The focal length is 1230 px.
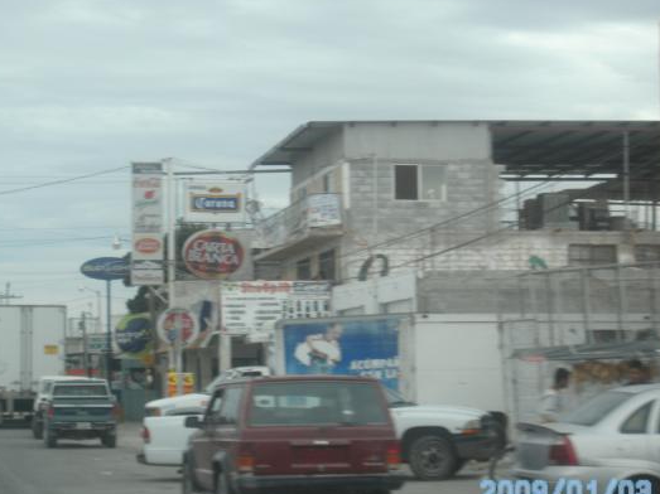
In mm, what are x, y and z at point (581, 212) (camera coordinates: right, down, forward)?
(8419, -1162, 41537)

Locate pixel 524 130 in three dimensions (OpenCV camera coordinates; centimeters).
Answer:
(657, -394, 4189)

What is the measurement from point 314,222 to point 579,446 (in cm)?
2989

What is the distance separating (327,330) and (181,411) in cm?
845

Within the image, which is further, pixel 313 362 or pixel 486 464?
pixel 313 362

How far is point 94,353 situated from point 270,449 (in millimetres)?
55826

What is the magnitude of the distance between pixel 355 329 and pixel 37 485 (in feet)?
35.6

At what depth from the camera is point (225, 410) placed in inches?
536

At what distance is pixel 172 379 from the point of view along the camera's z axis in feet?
107

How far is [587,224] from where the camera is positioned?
4166cm

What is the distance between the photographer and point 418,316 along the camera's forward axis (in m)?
27.5

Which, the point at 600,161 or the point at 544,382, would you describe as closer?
the point at 544,382

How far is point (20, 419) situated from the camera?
46306mm

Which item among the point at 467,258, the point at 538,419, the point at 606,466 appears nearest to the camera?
the point at 606,466

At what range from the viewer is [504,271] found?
117 ft

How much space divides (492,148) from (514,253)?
4.98 meters

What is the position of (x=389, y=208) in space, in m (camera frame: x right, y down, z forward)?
(2.02, -1.31, 42.07)

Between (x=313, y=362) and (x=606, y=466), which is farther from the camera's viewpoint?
(x=313, y=362)

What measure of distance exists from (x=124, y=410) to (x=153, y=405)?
2908 centimetres

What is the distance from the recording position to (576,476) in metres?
11.9

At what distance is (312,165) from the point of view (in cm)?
4634

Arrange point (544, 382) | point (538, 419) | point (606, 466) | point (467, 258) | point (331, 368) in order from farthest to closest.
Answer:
point (467, 258)
point (331, 368)
point (544, 382)
point (538, 419)
point (606, 466)

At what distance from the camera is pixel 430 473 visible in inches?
779
